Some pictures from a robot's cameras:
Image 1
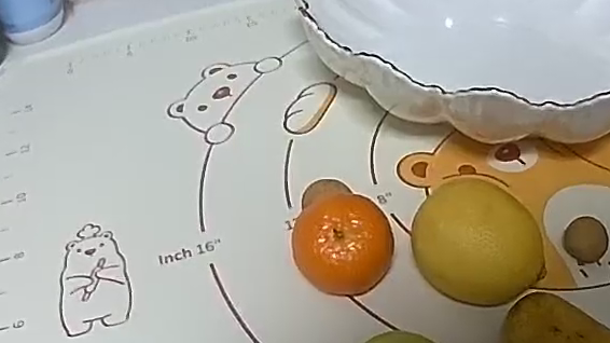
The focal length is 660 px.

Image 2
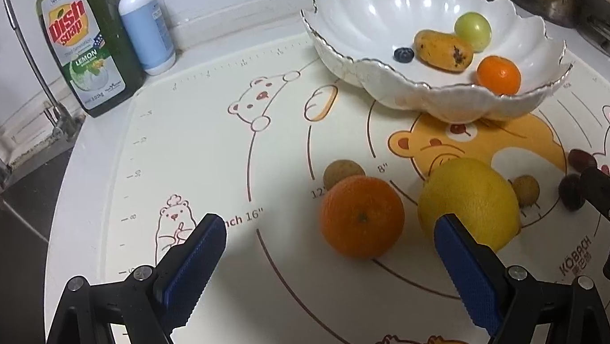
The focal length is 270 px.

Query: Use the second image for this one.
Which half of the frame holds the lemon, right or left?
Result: right
